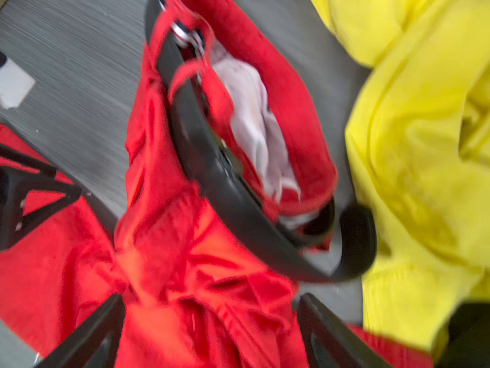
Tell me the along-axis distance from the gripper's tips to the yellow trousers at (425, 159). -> 12.8 centimetres
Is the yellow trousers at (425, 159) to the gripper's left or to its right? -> Right
